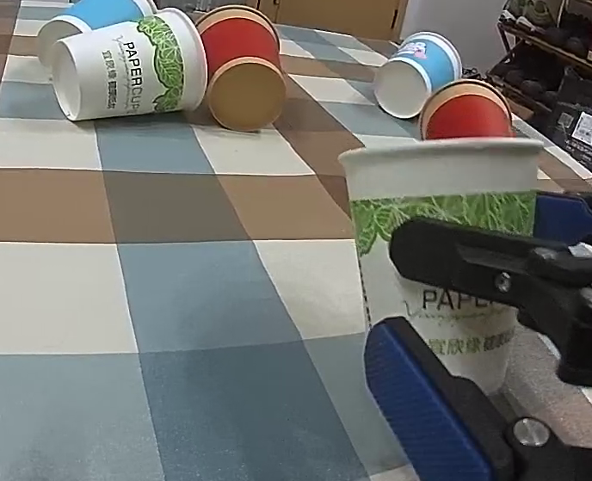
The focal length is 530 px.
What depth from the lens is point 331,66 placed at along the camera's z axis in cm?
62.0

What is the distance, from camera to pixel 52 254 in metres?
0.237

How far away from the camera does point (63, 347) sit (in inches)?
7.69

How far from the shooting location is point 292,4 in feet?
9.213

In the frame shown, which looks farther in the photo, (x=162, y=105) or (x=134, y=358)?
(x=162, y=105)

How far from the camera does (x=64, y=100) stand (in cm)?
34.6

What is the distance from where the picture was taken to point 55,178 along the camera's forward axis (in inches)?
11.34

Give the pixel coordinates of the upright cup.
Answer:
(405, 208)

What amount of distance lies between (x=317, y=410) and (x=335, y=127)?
303 millimetres

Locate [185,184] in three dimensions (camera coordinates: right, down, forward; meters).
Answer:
(-0.068, -0.034, 0.320)

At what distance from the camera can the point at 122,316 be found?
220mm

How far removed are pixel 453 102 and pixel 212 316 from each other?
26.6 centimetres

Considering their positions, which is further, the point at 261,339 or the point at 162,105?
the point at 162,105

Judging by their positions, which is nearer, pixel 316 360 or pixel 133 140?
pixel 316 360

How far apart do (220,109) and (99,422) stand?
0.273m

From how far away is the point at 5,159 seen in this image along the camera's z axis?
289 millimetres

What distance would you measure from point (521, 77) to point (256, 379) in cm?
267.2

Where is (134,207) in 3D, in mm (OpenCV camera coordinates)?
(-90, -18, 287)
